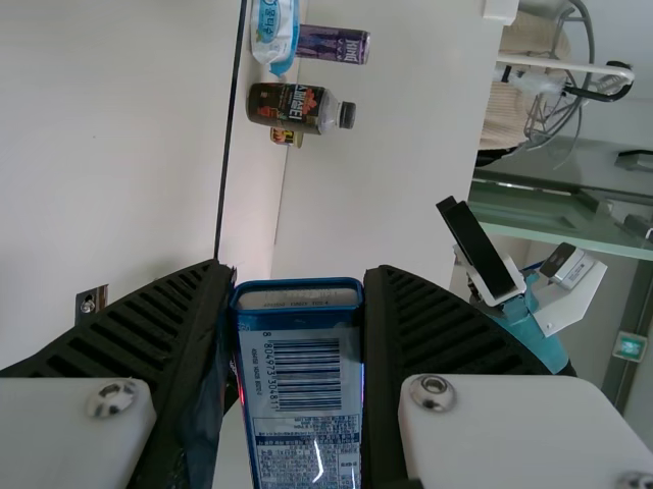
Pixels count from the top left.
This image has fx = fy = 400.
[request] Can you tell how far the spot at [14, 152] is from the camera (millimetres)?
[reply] 263 mm
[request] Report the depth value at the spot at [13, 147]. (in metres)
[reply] 0.262 m
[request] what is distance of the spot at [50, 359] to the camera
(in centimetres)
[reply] 7.8 cm
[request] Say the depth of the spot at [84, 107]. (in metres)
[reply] 0.311 m
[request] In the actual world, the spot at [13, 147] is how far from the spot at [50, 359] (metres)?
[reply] 0.253 m
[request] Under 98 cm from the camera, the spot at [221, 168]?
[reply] yes
